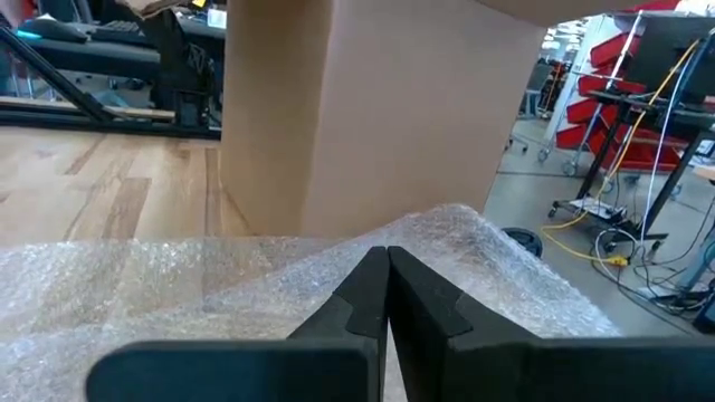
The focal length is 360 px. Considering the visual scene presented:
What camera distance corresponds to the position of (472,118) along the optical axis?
0.32m

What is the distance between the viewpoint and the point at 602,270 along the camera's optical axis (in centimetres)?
198.1

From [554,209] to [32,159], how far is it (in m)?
2.91

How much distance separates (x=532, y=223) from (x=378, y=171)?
2.37 meters

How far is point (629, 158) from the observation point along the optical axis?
2.68 metres

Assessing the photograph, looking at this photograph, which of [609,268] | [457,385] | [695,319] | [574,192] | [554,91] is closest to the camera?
[457,385]

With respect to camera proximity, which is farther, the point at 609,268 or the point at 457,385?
the point at 609,268

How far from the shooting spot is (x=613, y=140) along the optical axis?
8.325ft

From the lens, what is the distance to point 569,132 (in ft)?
11.81

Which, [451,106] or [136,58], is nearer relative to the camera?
[451,106]

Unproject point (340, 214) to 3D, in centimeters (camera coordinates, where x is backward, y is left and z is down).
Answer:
(-30.0, 1.5, 1.0)

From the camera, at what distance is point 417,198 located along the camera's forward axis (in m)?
0.33

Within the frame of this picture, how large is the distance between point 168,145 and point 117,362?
1.977 ft

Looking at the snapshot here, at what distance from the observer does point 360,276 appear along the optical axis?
81 millimetres

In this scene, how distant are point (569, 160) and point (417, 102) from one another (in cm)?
395.9

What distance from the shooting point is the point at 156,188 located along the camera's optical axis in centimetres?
43.6

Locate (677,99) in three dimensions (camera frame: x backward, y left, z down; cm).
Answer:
(-198.7, -177.1, -56.8)

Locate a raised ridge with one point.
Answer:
(448, 223)
